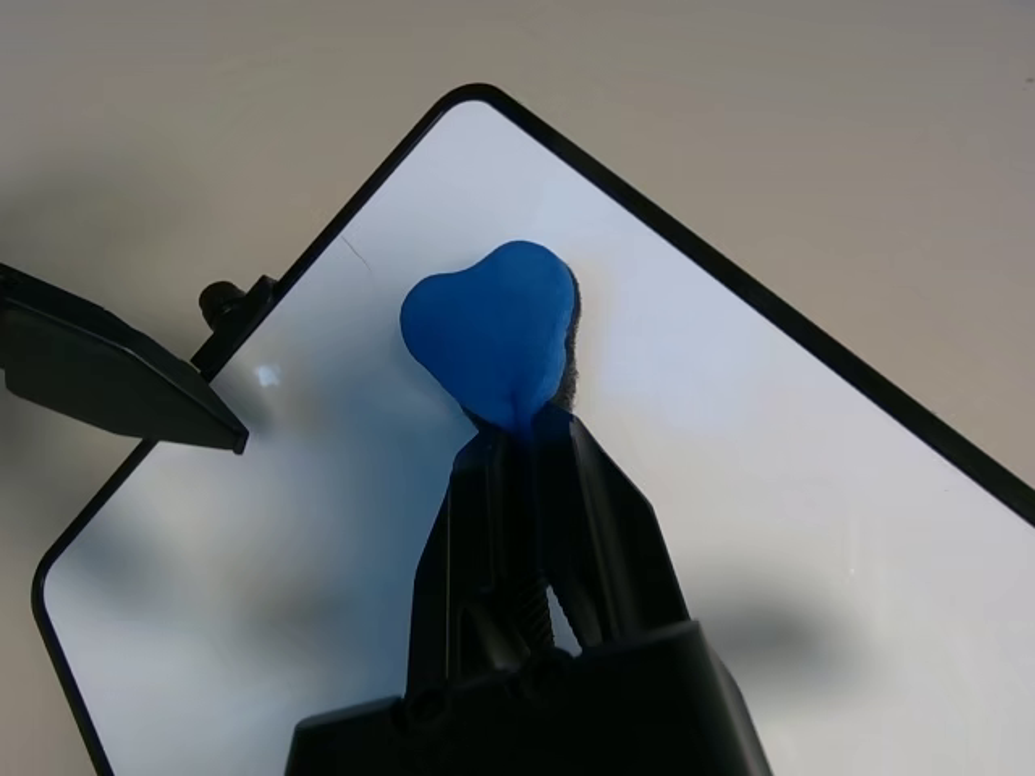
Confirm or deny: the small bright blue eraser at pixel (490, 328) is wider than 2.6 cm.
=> yes
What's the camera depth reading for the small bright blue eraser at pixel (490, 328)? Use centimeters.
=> Its depth is about 14.0 cm.
